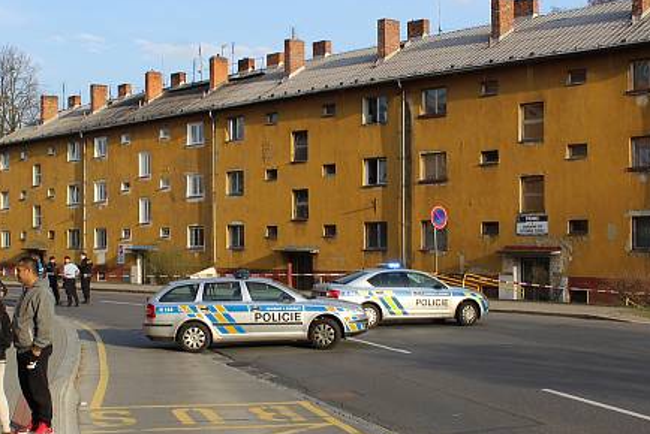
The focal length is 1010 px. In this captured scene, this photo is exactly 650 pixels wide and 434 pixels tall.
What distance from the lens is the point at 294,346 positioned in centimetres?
2049

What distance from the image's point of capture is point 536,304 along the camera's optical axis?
3579 cm

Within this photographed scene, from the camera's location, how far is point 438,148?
44824mm

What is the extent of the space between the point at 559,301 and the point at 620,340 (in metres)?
18.1

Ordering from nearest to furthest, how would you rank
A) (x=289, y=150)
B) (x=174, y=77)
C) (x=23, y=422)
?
(x=23, y=422) → (x=289, y=150) → (x=174, y=77)

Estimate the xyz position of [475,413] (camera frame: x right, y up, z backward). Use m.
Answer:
(1.78, -2.32, -11.84)

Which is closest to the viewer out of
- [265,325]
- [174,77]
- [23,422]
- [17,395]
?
[23,422]

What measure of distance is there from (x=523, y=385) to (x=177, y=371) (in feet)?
18.9

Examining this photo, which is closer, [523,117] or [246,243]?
[523,117]

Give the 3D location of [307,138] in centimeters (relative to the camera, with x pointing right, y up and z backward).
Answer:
(-86, 390, -5067)

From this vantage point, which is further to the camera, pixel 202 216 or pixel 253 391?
pixel 202 216

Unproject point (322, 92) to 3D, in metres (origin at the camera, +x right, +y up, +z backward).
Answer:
(-0.11, 6.03, -49.36)

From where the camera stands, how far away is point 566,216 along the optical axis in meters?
40.3

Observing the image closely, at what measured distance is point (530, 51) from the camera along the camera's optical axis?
138ft

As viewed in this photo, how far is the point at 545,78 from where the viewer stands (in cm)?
4148

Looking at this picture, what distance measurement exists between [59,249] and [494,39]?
1382 inches

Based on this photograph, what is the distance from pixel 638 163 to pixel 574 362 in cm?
2317

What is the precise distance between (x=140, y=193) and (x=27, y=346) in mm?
51608

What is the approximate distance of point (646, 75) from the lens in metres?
38.6

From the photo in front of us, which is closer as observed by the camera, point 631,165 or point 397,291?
point 397,291

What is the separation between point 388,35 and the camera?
50315 mm

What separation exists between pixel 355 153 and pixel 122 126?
19595 millimetres

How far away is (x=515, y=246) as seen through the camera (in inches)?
1631
